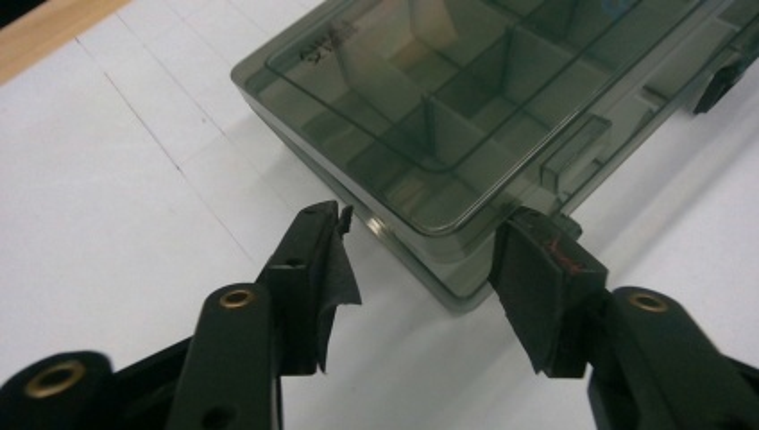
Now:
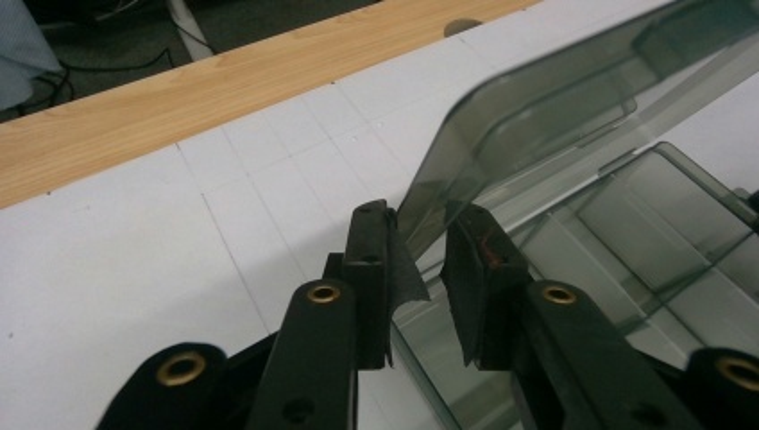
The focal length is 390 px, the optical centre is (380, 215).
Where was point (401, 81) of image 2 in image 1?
out of view
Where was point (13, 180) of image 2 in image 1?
out of view
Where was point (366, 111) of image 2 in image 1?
out of view
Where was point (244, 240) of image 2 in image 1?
[147, 100]
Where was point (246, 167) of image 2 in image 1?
[142, 40]
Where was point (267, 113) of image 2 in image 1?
out of view
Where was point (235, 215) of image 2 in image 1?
[137, 82]
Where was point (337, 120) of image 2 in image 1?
out of view
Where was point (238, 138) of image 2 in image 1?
[133, 18]
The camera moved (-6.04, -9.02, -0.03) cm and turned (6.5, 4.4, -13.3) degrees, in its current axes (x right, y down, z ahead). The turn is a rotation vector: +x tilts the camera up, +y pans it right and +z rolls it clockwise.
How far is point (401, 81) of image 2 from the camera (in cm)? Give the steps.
Match in image 1: out of view, so can't triangulate
Estimated depth ≈ 30.4 cm
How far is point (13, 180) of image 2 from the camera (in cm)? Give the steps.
Match in image 1: out of view, so can't triangulate
Estimated depth ≈ 26.4 cm
